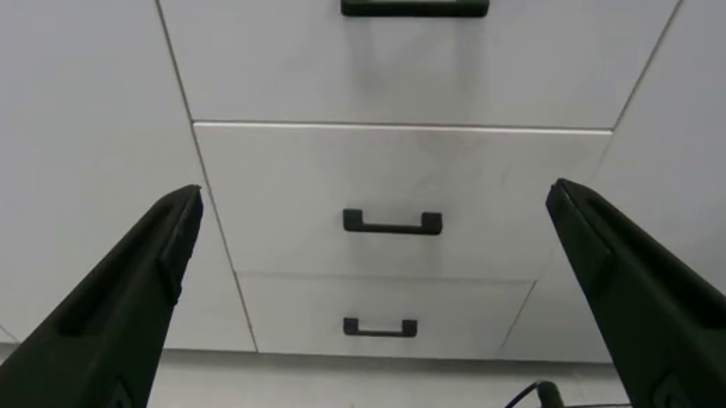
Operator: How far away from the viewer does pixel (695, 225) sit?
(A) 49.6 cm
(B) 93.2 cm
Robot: A
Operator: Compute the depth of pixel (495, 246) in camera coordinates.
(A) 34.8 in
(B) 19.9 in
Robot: B
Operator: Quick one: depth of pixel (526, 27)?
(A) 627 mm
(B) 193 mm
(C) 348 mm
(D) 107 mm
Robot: C
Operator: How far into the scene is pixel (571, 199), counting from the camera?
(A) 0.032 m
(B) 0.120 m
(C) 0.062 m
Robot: B
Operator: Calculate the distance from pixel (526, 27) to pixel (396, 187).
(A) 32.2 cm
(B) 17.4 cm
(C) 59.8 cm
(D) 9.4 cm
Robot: B
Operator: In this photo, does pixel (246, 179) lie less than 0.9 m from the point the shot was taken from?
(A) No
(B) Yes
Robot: B
